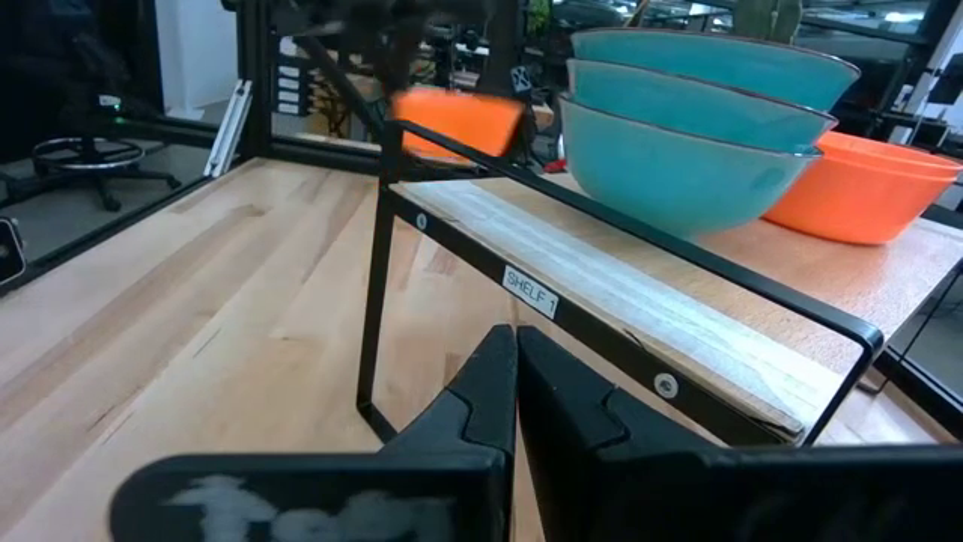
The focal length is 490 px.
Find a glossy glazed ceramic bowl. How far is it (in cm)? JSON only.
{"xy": [694, 182], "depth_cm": 19.1}
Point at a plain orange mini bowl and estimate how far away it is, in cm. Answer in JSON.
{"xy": [874, 182], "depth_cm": 26.7}
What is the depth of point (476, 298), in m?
0.46
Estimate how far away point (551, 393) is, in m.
0.08
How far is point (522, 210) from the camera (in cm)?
24.6
